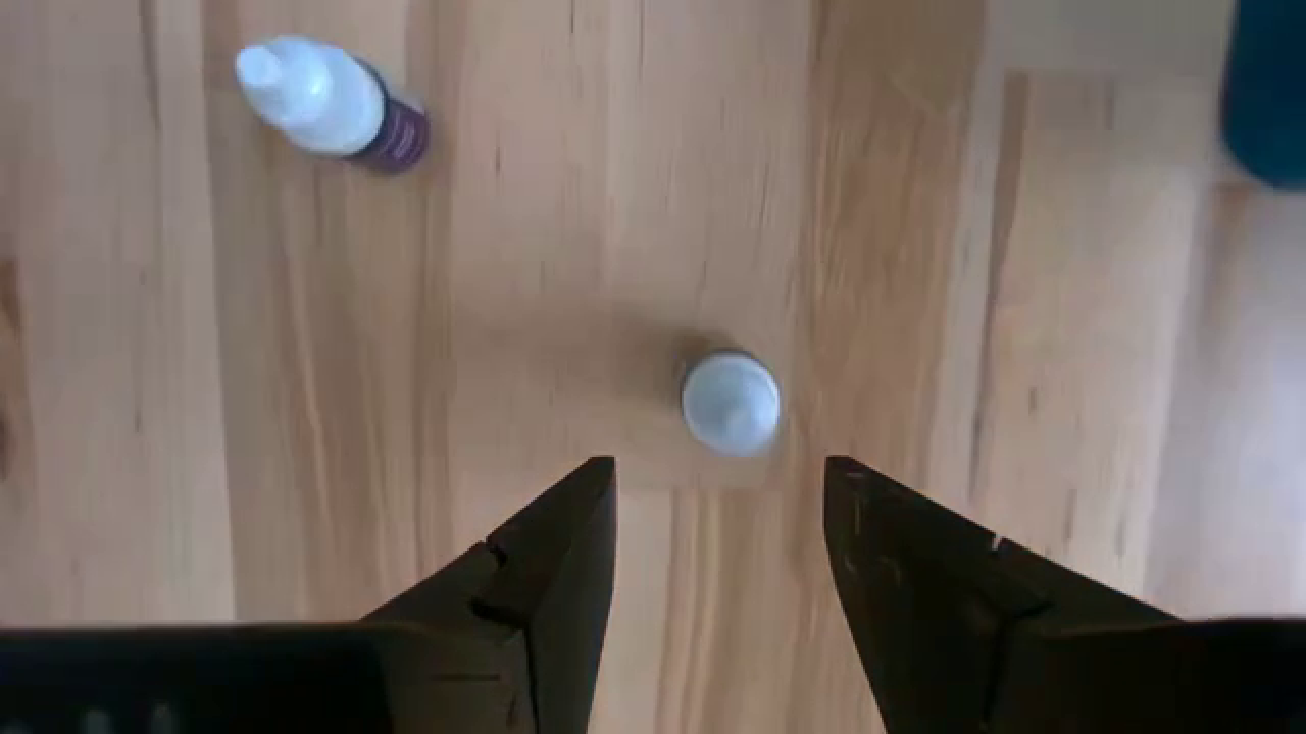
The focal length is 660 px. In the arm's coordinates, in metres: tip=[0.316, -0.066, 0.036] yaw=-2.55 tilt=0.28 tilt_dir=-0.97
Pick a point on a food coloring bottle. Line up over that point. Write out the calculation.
Food coloring bottle: pixel (729, 402)
Where the gripper would land: (720, 468)
Error right in the picture ≈ 0.001 m
Error up in the picture ≈ 0.012 m
Picture right, in the arm's axes = (cos(yaw), sin(yaw)) = (cos(-2.55), sin(-2.55)) = (-0.830, -0.558)
Picture up, in the arm's axes = (-sin(yaw), cos(yaw)) = (0.558, -0.830)
Move = error right * picture right + error up * picture up = 0.001 * (-0.830, -0.558) + 0.012 * (0.558, -0.830) = (0.006, -0.011) m
New position = tip + move = (0.316, -0.066) + (0.006, -0.011) = (0.322, -0.077) m
Length of the move = sqrt(0.006^2 + (-0.011)^2) = 0.013 m
Lined up to begin with (within 0.02 m)? 0.013 < 0.02, so yes
